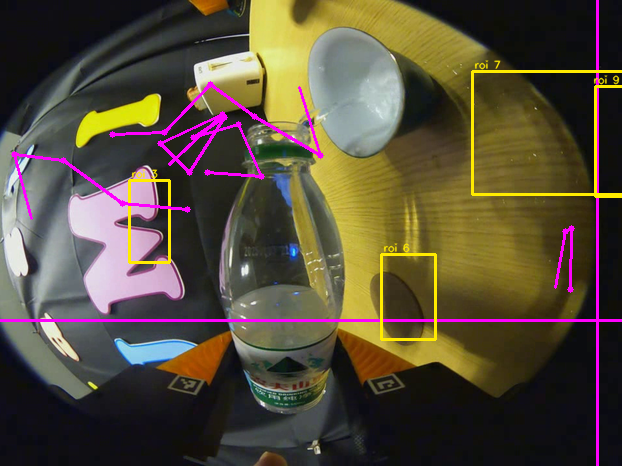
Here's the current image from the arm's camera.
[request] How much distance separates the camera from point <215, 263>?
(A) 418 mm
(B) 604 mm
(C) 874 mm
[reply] A
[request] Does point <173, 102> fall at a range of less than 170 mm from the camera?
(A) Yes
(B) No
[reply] B
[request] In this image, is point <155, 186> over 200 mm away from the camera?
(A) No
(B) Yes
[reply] B
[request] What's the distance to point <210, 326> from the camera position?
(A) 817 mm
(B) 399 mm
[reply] B
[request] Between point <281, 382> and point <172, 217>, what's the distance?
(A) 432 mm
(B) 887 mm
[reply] A
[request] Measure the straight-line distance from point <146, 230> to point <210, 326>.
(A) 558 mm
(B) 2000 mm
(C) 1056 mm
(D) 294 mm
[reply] D
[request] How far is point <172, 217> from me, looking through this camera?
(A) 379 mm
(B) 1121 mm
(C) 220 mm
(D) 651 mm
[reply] A
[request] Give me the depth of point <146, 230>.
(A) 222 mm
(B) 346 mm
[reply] B
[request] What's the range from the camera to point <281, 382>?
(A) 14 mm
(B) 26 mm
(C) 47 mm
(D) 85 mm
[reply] D
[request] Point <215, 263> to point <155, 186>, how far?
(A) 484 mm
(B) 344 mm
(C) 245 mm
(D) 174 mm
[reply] C
